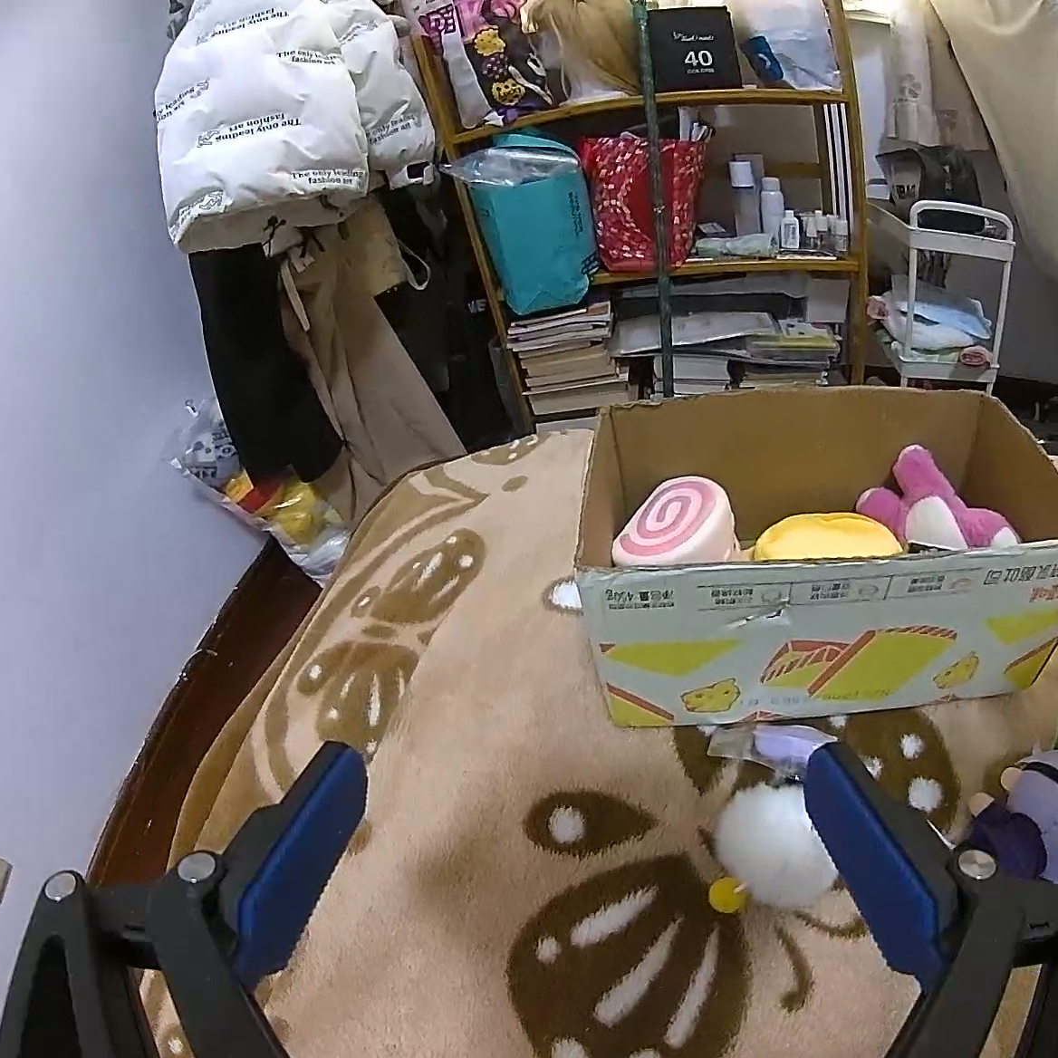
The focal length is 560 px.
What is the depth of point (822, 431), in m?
0.30
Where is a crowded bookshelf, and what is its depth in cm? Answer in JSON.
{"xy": [685, 299], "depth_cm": 94.6}
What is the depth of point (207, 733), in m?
0.95
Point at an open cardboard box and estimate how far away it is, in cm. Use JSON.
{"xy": [839, 625], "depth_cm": 21.2}
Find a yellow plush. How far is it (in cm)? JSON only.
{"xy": [825, 539], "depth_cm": 28.8}
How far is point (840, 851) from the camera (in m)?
0.09
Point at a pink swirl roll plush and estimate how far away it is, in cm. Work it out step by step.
Pixel: (671, 525)
Edges: (628, 523), (734, 518)
Span in the image = sqrt((734 - 628)^2 + (523 - 518)^2) = 106 px
Physical span: about 5.9 cm
Distance from the camera = focal length * physical span / span in the image = 560 * 5.9 / 106 = 31.2 cm
